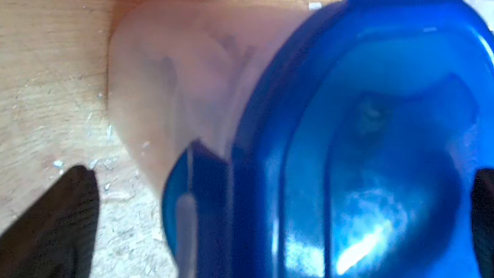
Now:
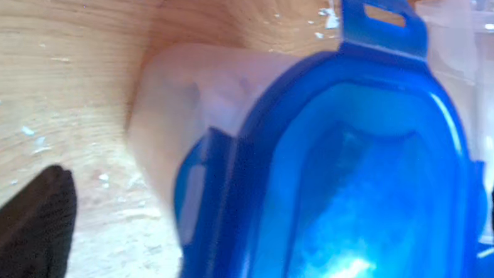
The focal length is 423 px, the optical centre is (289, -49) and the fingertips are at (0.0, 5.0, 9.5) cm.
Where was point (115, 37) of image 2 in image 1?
[57, 2]
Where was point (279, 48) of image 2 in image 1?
[258, 1]
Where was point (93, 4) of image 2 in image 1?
out of view
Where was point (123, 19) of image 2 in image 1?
out of view
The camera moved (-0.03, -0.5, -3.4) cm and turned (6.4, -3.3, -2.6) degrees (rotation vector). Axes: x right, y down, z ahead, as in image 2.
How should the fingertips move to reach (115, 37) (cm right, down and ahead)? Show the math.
Match in image 1: (57, 2)
Lens distortion: small
Without the rotation = (57, 2) rotated by (-6.4, 3.3, 2.6) degrees = (81, 39)
Disparity in x = 81 − 115 = -34 px
Pixels from centre = 81 − 289 = -208 px
Depth = (focal length × move right − pixels from centre × move ahead) ÷ disparity = (423 × (-0.03) − (-208) × (-3.4)) ÷ (-34) = (-12.69 − 707.2) ÷ (-34) = -719.89 ÷ (-34) = 21.2 cm
Right of the camera ≈ -8.8 cm
Down from the camera ≈ 4.1 cm
Offset = (right, down, depth) − fingertips = (-8.8, 4.1, 21.2) − (0.0, 5.0, 9.5) = (-8.8, -0.9, 11.7) cm
Between the fingers? no
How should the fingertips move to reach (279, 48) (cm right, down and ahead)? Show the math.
Match in image 1: (258, 1)
Lens distortion: small
Without the rotation = (258, 1) rotated by (-6.4, 3.3, 2.6) degrees = (279, 49)
Disparity in y = 49 − 48 = 1 px, too small to triangulate
Depth by eye ≈ 26.3 cm
Right of the camera ≈ -0.7 cm
Down from the camera ≈ 5.7 cm
Offset = (right, down, depth) − fingertips = (-0.7, 5.7, 26.3) − (0.0, 5.0, 9.5) = (-0.7, 0.7, 16.8) cm
Between the fingers? no
